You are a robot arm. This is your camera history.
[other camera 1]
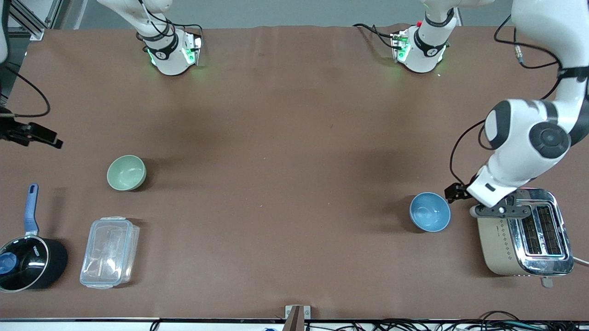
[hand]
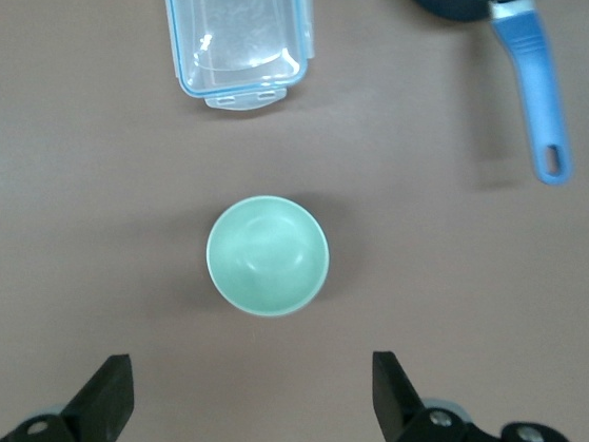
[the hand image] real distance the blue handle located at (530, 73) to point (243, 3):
274 millimeters.
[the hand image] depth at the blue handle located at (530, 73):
362 millimeters.
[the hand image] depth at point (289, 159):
475 millimeters.
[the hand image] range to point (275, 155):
475 millimeters.
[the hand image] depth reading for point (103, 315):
513 millimeters.
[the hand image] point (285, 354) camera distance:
510 millimeters.
